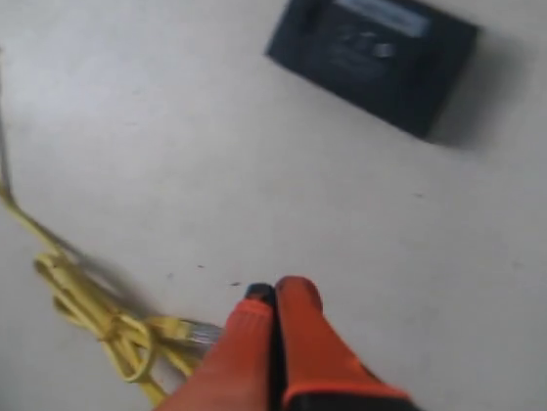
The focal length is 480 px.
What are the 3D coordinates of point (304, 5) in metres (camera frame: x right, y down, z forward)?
(0.015, -0.093, 0.223)

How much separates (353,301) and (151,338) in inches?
4.20

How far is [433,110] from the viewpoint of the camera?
20.8cm

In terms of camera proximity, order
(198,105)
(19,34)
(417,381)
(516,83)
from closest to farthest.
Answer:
(516,83), (417,381), (198,105), (19,34)

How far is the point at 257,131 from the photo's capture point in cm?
25.6

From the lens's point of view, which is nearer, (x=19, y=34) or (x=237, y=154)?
(x=237, y=154)

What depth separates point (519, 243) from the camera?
0.22 metres

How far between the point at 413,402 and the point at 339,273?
0.07 meters

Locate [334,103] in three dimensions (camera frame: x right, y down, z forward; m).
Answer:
(0.031, -0.052, 0.243)

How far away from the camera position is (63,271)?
10.69 inches

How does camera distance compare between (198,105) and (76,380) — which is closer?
(198,105)

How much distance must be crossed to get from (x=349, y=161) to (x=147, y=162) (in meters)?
0.12

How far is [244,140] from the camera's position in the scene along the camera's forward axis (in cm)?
25.9

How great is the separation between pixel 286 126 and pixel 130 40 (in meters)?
0.11

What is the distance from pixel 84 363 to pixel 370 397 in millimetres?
270

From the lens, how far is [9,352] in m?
0.32

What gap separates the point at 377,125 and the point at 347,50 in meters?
0.04

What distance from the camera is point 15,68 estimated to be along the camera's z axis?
0.992 ft

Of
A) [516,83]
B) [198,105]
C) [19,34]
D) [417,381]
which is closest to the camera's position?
[516,83]

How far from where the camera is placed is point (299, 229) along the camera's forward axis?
251 millimetres

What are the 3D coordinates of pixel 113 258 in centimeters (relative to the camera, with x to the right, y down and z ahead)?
(-9.5, 3.2, 28.8)

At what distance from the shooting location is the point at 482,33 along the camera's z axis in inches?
8.70

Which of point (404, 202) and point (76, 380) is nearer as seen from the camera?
point (404, 202)
